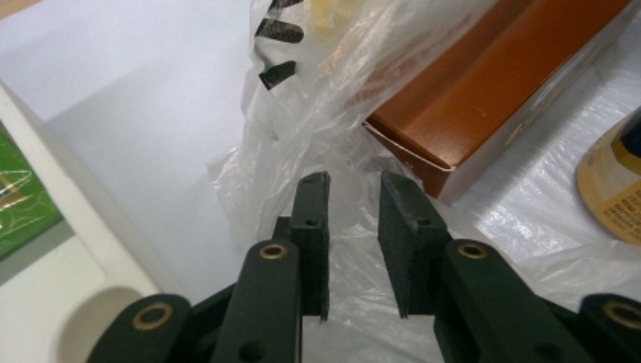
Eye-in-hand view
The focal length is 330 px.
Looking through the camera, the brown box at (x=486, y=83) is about 12 cm away.
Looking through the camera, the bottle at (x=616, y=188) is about 13 cm away.
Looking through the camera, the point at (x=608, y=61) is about 19 cm away.
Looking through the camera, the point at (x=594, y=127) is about 16 cm away.
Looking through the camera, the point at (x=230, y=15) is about 24 cm away.
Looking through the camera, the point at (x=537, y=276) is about 12 cm away.
